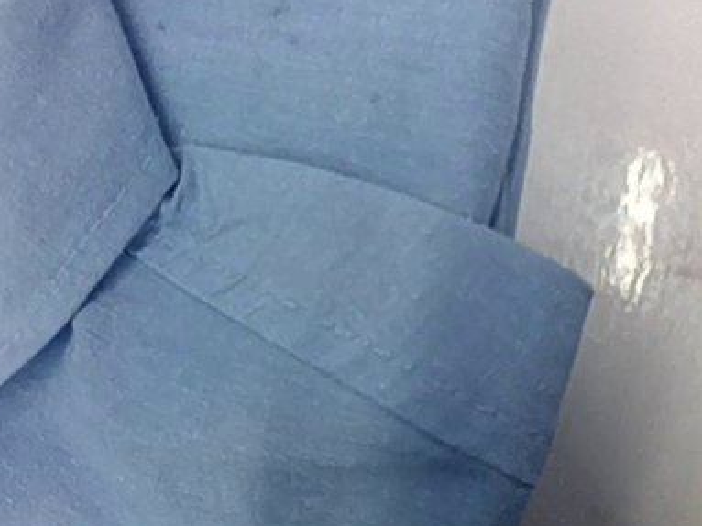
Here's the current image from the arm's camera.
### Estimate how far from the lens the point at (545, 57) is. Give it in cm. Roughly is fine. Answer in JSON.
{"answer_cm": 10}

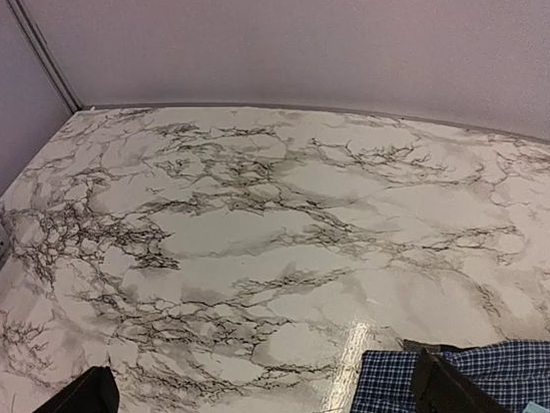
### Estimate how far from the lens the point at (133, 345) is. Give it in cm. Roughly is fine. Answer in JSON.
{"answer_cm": 33}

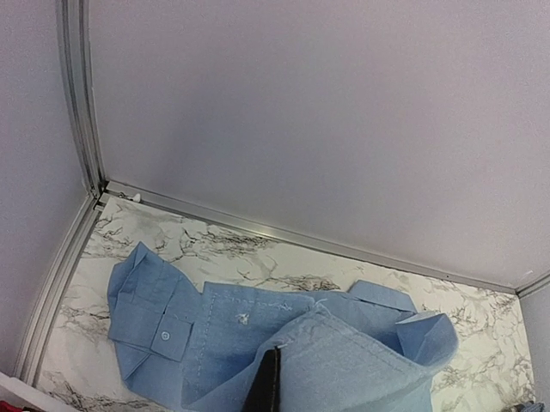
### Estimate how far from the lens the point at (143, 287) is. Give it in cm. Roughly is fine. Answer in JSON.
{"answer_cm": 36}

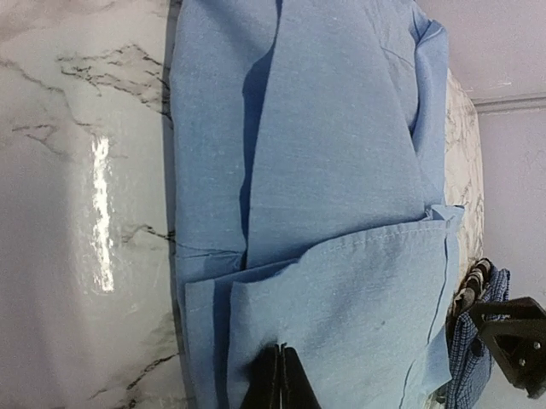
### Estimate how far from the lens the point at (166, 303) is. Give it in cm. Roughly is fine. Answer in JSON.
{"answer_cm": 9}

